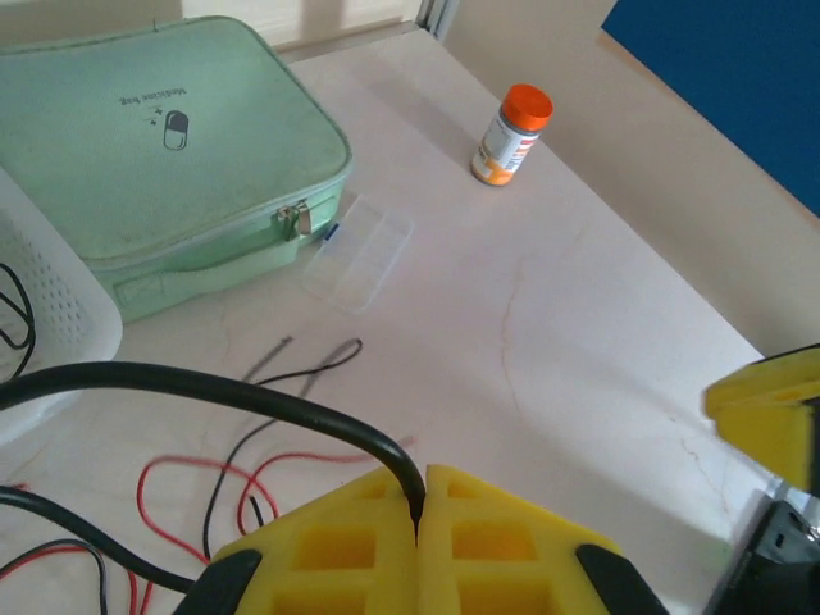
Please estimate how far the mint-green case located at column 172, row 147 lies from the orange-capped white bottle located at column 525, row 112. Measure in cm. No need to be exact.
roughly 34 cm
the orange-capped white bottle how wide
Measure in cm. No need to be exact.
It's about 5 cm across.
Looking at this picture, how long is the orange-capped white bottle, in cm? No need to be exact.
About 12 cm.
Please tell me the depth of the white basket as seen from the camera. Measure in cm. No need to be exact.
The depth is 31 cm.
